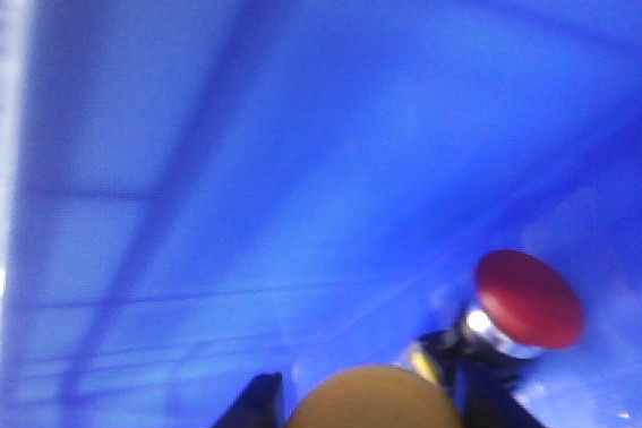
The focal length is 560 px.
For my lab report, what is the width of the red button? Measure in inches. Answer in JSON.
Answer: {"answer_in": 1.5}
